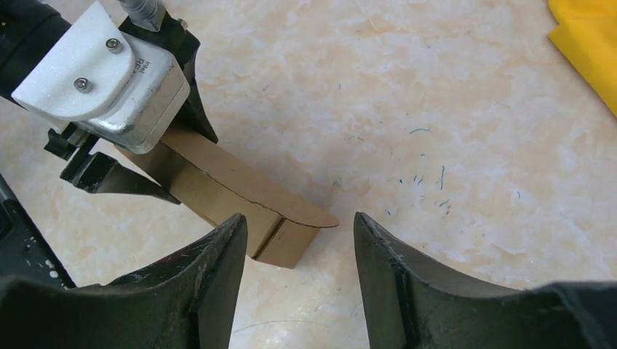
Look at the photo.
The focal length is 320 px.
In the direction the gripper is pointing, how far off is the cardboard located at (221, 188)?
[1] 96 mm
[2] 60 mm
[2] 60 mm

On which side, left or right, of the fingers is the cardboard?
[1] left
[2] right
[1] left

